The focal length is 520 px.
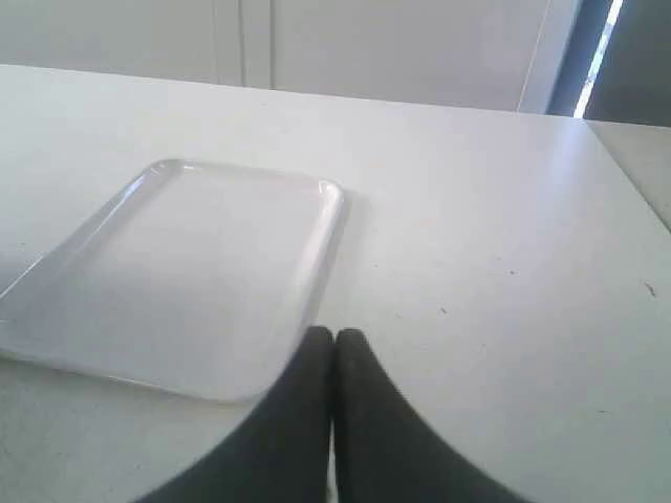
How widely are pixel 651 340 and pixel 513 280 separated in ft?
0.320

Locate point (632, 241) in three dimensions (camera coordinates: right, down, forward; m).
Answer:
(0.261, 0.011, 0.455)

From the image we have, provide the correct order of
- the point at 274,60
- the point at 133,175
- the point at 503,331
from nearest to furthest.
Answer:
the point at 503,331
the point at 133,175
the point at 274,60

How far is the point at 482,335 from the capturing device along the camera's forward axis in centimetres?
35.0

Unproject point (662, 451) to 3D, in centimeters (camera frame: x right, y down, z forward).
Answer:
(17.8, 12.1, 28.3)

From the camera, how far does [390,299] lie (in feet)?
1.234

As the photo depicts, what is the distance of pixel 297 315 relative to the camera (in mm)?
355

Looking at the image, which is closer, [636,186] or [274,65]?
[636,186]

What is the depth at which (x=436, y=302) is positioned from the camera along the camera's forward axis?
376 mm

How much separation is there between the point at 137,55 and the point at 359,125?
418mm

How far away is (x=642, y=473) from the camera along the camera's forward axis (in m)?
0.272

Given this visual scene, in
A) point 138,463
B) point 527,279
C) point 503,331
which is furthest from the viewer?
point 527,279

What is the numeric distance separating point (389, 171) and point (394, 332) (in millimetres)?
236

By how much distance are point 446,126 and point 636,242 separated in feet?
0.897

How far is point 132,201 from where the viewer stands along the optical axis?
467 mm

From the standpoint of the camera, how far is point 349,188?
50.9 centimetres

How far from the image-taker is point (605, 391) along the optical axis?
12.44 inches

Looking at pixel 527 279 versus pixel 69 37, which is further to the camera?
pixel 69 37

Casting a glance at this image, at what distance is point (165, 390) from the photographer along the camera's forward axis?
300 millimetres

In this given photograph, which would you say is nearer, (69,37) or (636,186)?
(636,186)

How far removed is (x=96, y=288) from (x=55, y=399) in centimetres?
9.4

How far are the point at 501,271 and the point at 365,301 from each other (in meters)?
0.118

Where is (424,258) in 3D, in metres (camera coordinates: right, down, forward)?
(0.073, 0.023, 0.420)
